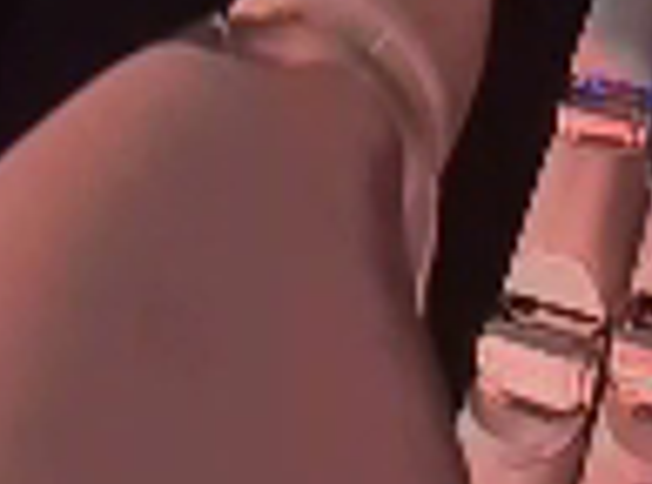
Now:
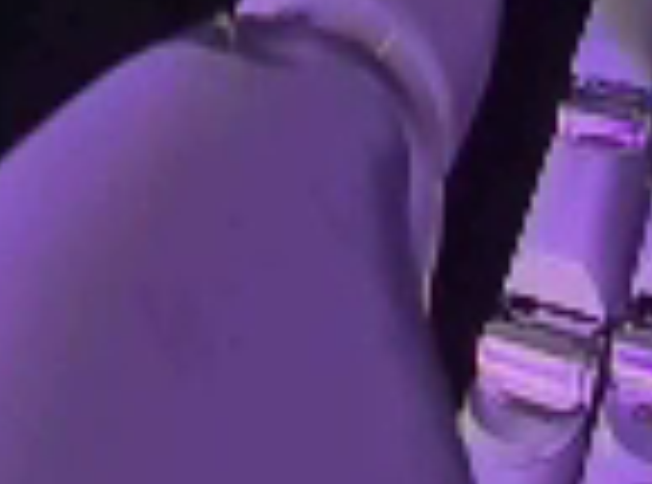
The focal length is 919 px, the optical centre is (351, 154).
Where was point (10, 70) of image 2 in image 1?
[21, 2]
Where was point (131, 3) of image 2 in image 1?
out of view
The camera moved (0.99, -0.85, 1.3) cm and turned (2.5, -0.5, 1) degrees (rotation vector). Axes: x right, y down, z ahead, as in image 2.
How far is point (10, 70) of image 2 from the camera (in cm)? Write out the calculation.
In image 1: (21, 2)
Lens distortion: too large to triangulate
Depth ≈ 62.9 cm
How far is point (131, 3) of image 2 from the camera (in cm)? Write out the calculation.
In image 1: out of view, so can't triangulate
Depth ≈ 62.4 cm
